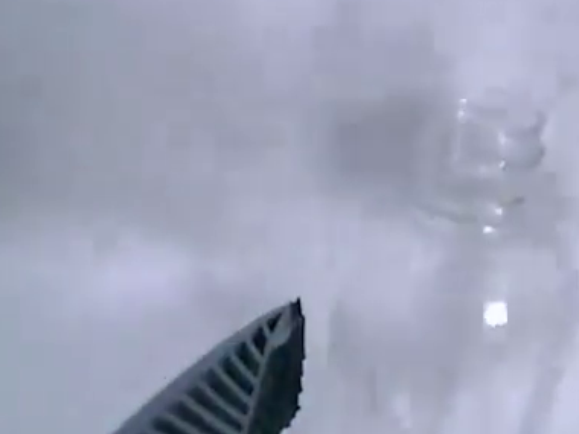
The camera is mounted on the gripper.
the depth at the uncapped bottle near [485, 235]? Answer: Its depth is about 5.0in.
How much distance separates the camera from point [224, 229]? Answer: Close to 5.5in.
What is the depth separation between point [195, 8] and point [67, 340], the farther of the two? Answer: By about 1.4in.
